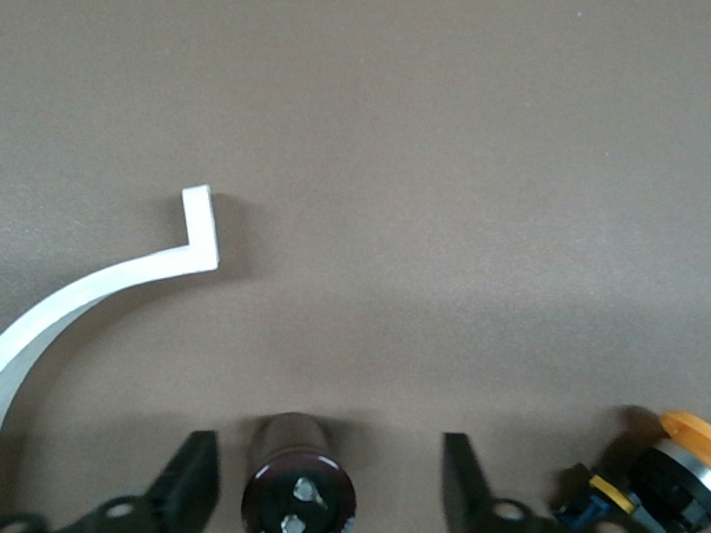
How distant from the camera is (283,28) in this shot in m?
0.185

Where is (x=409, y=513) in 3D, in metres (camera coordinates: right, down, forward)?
(0.019, 0.086, 0.185)

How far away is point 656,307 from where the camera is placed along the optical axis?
204mm

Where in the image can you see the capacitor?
[301,502]

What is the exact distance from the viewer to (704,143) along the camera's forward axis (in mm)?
210

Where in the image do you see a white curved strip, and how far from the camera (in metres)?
[42, 336], 0.152 metres

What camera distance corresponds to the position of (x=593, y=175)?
7.94 inches

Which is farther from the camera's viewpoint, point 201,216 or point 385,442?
point 385,442

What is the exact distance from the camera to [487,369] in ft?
0.628

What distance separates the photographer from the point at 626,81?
0.206 metres

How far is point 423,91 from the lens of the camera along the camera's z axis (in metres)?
0.192

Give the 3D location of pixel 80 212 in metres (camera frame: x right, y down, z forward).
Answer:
(-0.088, -0.017, 0.172)

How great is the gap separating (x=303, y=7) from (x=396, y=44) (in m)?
0.035

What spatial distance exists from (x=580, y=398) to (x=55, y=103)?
0.209 meters

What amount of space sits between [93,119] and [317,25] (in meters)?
0.082

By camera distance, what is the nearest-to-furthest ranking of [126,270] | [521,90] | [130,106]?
[126,270]
[130,106]
[521,90]

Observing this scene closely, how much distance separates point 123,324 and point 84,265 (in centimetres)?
2.3

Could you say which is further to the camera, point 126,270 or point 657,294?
point 657,294

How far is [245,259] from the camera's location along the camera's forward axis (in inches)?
7.06
